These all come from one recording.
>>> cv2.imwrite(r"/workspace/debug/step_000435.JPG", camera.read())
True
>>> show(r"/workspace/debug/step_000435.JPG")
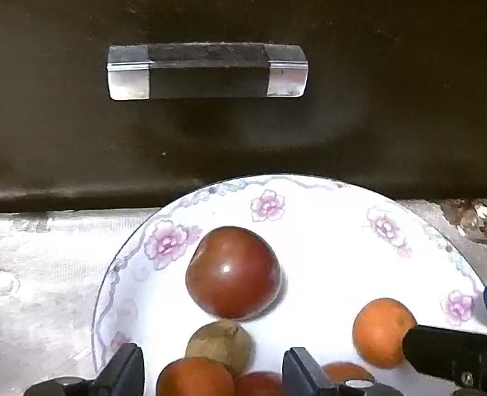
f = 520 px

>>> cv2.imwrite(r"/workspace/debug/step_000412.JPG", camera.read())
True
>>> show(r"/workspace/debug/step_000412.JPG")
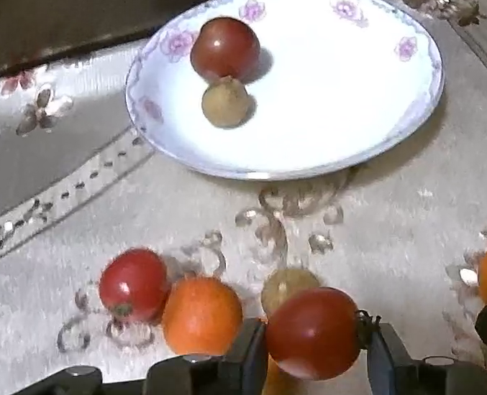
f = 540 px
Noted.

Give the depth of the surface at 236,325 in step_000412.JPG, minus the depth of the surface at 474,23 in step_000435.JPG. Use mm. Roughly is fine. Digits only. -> -32
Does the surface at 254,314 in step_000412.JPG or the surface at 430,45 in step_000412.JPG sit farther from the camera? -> surface at 430,45 in step_000412.JPG
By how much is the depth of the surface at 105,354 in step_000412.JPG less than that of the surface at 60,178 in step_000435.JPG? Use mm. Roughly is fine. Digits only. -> 41
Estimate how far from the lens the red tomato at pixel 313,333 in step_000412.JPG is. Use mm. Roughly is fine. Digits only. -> 137
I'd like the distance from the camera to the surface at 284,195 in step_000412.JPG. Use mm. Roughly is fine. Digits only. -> 275
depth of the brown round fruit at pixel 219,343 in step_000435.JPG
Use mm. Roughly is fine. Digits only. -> 200
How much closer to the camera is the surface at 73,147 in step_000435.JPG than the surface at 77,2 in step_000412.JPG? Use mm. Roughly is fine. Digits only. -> 92
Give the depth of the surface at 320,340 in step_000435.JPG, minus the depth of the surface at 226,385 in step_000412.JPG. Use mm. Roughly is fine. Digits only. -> 126
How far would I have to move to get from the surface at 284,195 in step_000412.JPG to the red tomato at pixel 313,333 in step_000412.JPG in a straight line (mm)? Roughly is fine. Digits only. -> 144
